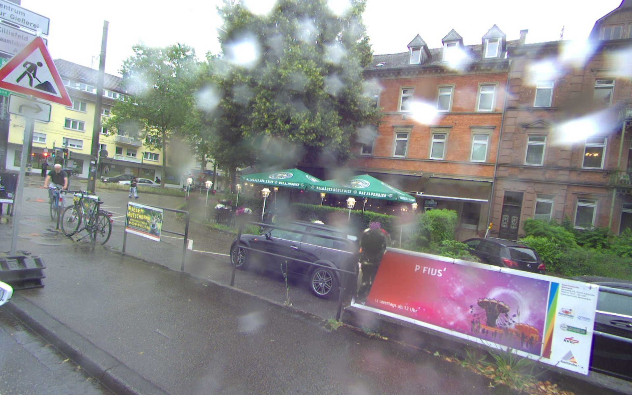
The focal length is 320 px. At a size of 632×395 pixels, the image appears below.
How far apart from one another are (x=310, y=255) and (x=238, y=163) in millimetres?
15573

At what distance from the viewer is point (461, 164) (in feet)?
76.4

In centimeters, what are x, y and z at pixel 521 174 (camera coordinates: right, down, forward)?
(1344, -200, 2138)

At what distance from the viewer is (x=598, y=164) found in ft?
77.6

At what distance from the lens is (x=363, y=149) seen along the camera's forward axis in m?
27.0

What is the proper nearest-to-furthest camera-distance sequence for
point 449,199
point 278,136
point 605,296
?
1. point 605,296
2. point 278,136
3. point 449,199

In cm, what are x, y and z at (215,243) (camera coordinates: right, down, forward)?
(-364, 129, 1159)

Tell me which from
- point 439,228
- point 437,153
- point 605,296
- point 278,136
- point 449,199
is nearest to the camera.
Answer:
point 605,296

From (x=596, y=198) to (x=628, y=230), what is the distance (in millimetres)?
2948

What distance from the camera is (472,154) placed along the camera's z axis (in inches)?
909

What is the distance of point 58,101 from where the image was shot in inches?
164

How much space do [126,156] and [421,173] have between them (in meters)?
48.6

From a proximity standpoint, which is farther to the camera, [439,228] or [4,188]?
[439,228]

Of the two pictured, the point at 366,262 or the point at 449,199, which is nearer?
the point at 366,262

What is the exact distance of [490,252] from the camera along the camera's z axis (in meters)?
11.3

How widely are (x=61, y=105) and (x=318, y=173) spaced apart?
78.5 ft

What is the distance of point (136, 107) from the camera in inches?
1384

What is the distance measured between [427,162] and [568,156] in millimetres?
8478

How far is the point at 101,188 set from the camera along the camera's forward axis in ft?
105

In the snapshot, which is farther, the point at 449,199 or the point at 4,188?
the point at 449,199

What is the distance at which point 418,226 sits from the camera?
37.8 feet

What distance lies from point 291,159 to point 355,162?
235 inches

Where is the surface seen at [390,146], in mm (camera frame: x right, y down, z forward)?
(5816, -4560, 25838)
